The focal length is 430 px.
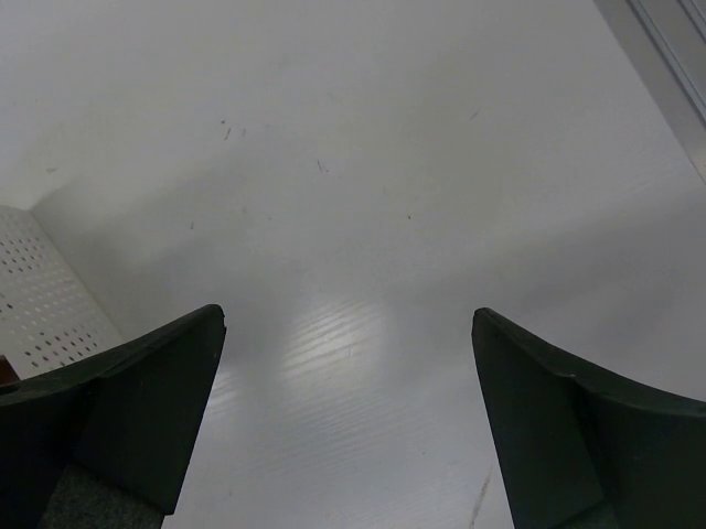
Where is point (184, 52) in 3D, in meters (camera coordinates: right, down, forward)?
(-0.153, -0.180, 0.369)

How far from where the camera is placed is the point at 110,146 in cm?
37.4

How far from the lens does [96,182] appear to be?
0.37 meters

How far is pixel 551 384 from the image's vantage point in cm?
8.6

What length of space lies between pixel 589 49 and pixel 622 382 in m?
0.31

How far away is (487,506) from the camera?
0.29m

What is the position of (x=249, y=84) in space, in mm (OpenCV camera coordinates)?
(-93, -146, 355)

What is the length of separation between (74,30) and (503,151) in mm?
398

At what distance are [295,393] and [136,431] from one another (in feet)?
0.77

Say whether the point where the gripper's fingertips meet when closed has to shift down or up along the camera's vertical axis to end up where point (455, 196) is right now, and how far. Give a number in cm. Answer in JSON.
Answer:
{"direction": "up", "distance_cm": 6.6}

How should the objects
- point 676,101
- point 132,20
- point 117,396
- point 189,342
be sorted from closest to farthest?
1. point 117,396
2. point 189,342
3. point 676,101
4. point 132,20

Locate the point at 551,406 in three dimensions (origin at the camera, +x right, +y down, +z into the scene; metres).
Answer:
(0.038, 0.029, 0.086)

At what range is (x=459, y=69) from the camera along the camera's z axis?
0.32m

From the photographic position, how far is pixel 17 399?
0.232ft

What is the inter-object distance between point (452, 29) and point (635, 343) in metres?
0.26

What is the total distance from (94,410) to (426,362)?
25.0 cm

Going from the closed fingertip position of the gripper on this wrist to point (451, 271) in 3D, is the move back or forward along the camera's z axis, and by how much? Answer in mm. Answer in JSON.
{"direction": "forward", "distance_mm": 161}

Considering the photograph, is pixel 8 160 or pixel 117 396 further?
pixel 8 160

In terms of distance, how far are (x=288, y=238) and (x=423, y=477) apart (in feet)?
0.65

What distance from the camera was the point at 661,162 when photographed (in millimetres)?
293

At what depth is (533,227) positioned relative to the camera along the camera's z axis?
303 millimetres

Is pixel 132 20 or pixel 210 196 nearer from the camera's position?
pixel 210 196

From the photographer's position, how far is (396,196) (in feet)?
1.06

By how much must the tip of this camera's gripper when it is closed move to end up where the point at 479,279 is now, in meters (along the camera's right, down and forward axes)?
(0.088, -0.006, 0.157)

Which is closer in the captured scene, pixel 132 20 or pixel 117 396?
pixel 117 396

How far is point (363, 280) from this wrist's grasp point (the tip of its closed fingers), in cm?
17.2

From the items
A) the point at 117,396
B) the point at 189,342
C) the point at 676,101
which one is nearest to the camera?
the point at 117,396
